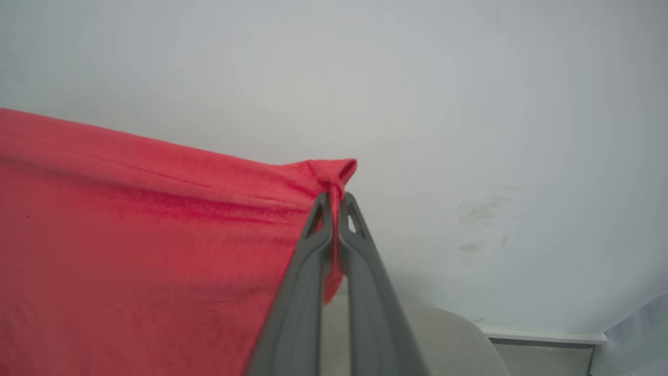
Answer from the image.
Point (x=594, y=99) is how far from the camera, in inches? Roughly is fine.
approx. 13 in
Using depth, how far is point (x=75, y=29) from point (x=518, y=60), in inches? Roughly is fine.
approx. 23 in
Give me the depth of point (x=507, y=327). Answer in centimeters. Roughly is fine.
approx. 63 cm
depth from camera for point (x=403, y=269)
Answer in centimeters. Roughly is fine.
approx. 52 cm
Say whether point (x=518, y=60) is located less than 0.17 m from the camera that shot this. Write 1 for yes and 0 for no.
0
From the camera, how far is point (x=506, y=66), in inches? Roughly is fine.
approx. 13 in
